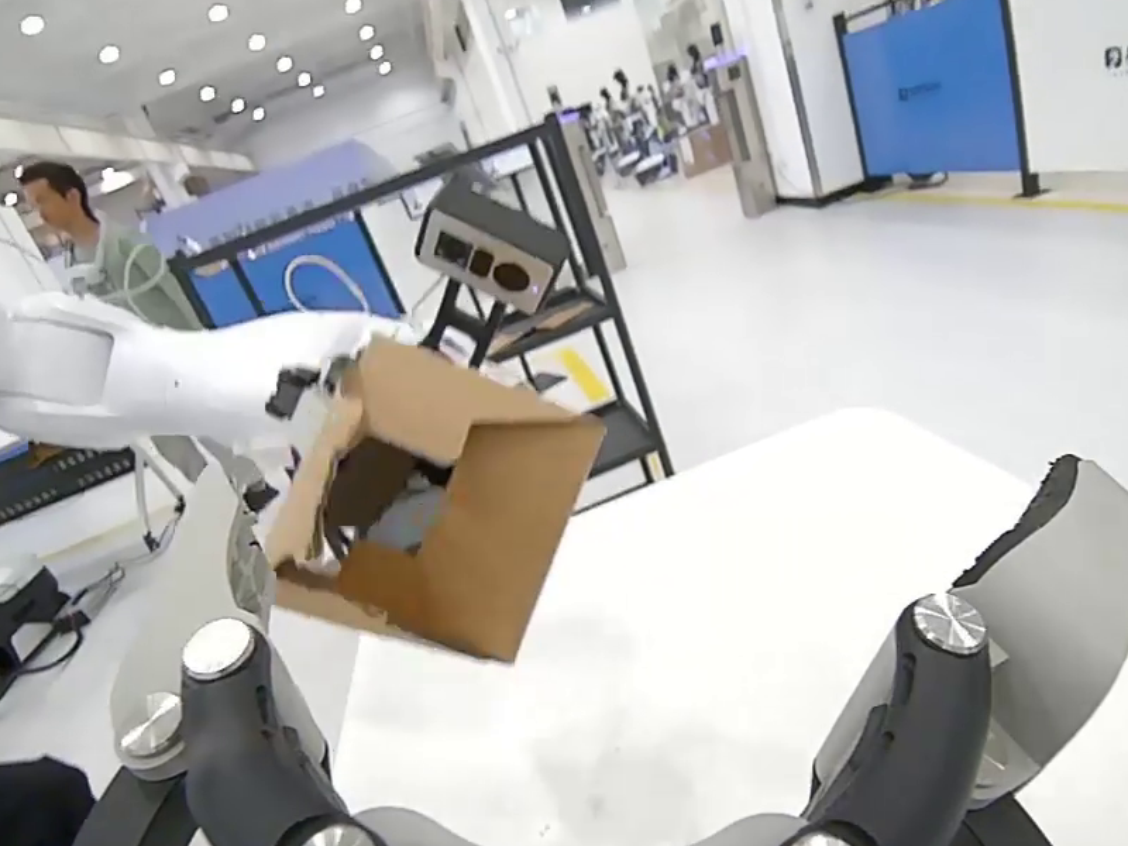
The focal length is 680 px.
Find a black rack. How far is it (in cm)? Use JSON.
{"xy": [583, 303], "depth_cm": 143.9}
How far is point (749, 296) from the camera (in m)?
3.390
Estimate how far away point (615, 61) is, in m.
5.462
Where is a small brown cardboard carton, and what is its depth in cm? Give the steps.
Pixel: (513, 453)
Opposite edges: (377, 632), (481, 375)
Size in pixels = √((481 − 377)² + (632 − 375)²) = 277 px
Actual size ≈ 8.2 cm
Depth = focal length × actual size / size in pixels = 680 × 8.2 / 277 = 20.1 cm
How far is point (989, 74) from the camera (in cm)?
321.6
